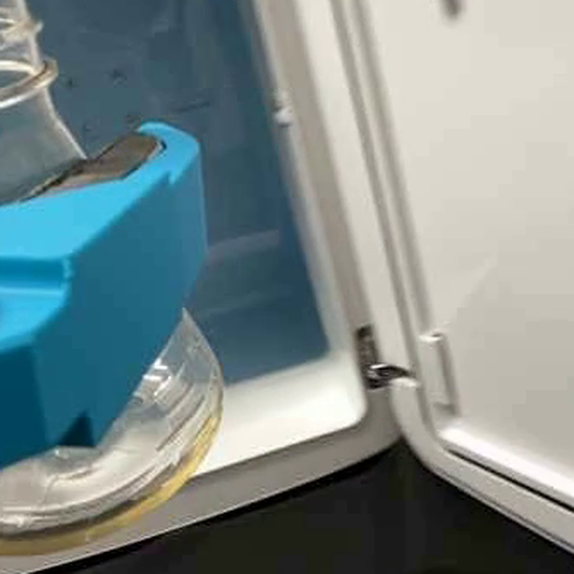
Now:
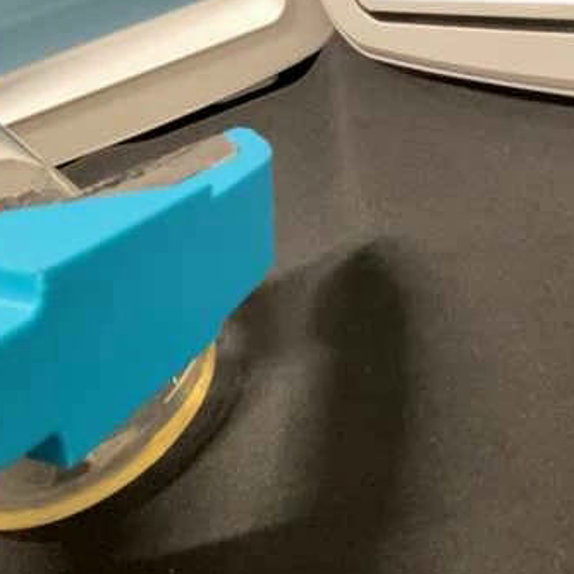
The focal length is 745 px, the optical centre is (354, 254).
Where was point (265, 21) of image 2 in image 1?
[344, 423]
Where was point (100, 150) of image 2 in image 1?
[180, 530]
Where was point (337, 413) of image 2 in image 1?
out of view
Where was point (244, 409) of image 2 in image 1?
out of view
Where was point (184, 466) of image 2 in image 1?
out of view
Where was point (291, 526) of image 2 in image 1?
out of view
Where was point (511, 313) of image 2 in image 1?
out of view
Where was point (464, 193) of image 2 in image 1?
out of view
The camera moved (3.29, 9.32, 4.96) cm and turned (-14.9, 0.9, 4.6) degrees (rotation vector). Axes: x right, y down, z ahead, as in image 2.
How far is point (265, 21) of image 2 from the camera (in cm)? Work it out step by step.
Match in image 1: (344, 423)
Lens distortion: small
Without the rotation = (344, 423) rotated by (14.9, -0.9, -4.6) degrees = (338, 227)
Disparity in y = 227 - 21 = 206 px
Pixels from centre = 227 - 254 = -27 px
Depth = (focal length · move down - pixels from centre · move ahead) / disparity = (745 · 9.32 - (-27) · 4.96) / 206 = (6943.4 - (-133.92)) / 206 = 7077.32 / 206 = 34.4 cm
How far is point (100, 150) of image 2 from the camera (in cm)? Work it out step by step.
Match in image 1: (180, 530)
Lens distortion: small
Without the rotation = (180, 530) rotated by (14.9, -0.9, -4.6) degrees = (192, 338)
Disparity in y = 338 - 150 = 188 px
Pixels from centre = 338 - 254 = 84 px
Depth = (focal length · move down - pixels from centre · move ahead) / disparity = (745 · 9.32 - 84 · 4.96) / 188 = (6943.4 - 416.64) / 188 = 6526.76 / 188 = 34.7 cm
